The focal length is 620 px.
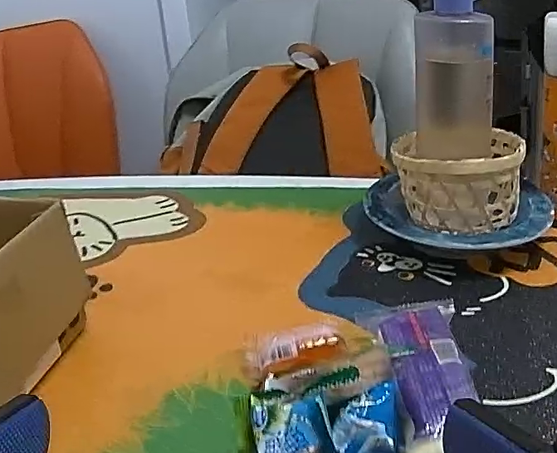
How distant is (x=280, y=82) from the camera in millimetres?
941

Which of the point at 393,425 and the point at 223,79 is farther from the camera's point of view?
the point at 223,79

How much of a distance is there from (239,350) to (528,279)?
228 mm

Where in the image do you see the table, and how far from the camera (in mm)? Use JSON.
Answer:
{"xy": [192, 302], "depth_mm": 464}

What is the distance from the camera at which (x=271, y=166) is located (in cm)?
87.0

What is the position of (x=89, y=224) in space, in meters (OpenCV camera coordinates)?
(-0.190, -0.003, 0.604)

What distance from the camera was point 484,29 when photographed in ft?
1.41

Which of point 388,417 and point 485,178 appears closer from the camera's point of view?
point 388,417

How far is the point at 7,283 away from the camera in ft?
1.11

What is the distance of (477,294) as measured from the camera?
441 mm

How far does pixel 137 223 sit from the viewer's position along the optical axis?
1.970 feet

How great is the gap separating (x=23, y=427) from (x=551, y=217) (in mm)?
464

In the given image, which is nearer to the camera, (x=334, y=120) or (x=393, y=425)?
(x=393, y=425)

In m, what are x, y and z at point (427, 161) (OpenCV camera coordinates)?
(0.112, -0.049, 0.453)

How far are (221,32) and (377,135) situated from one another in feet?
1.22

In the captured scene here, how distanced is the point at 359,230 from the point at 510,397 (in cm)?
23.7

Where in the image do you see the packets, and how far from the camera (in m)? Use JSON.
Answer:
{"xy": [321, 423], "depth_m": 0.272}

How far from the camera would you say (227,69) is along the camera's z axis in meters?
1.03

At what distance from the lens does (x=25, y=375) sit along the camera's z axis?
1.149ft
